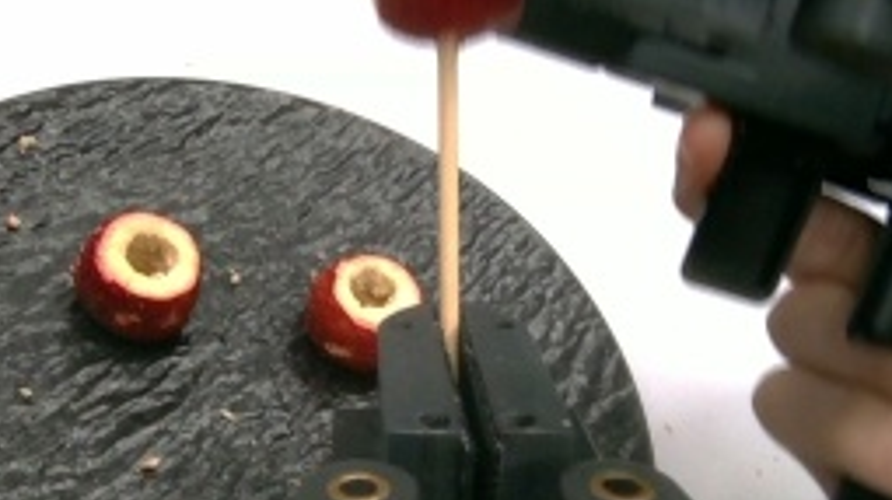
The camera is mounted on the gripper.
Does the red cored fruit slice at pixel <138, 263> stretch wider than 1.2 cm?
yes
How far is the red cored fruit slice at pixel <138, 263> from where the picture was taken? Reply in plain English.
18.7 cm.
